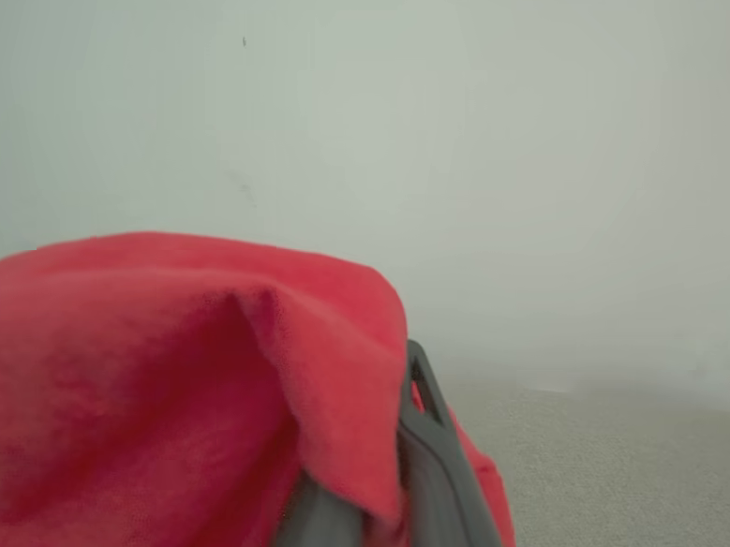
is the surface at (646,320) nearer to camera compared to the surface at (446,84)
Reply YES or NO.
NO
the camera and the surface at (720,71) less than 40 inches apart? Reply YES or NO.
YES
Depth to the surface at (439,248), please. Answer in inches. No need to be exact.
25 inches
